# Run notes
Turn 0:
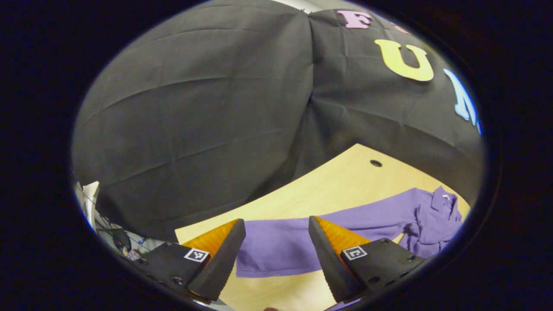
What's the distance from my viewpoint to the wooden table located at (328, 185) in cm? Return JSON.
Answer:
{"value_cm": 35.4}
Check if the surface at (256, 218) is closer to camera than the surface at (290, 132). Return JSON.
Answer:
{"value": true}
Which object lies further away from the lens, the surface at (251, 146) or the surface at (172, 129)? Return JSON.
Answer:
{"value": "surface at (251, 146)"}
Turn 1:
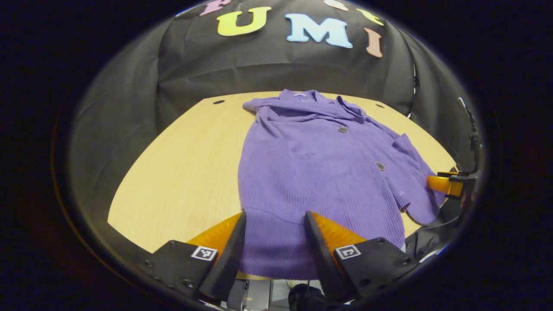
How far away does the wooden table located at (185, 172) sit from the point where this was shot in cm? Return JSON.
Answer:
{"value_cm": 22.6}
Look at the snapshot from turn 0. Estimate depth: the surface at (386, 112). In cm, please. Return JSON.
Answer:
{"value_cm": 50.8}
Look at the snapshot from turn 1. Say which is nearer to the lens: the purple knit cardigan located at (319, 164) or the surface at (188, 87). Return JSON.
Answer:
{"value": "purple knit cardigan located at (319, 164)"}
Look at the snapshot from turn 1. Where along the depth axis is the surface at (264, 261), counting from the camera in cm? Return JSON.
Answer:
{"value_cm": 10.8}
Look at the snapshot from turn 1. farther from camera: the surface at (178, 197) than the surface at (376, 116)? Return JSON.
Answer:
{"value": false}
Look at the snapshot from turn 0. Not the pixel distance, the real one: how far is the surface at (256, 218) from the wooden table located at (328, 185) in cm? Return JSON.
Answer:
{"value_cm": 21.6}
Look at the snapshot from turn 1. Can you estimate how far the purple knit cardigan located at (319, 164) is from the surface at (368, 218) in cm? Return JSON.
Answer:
{"value_cm": 13.3}
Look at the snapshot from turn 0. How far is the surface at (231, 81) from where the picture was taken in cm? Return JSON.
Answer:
{"value_cm": 56.2}
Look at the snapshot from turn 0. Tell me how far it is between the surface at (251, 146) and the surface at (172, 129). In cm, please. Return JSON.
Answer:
{"value_cm": 44.5}
